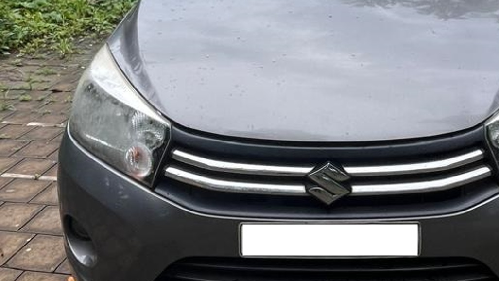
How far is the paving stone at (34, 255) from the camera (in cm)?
246.7
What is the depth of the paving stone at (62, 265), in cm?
237.5
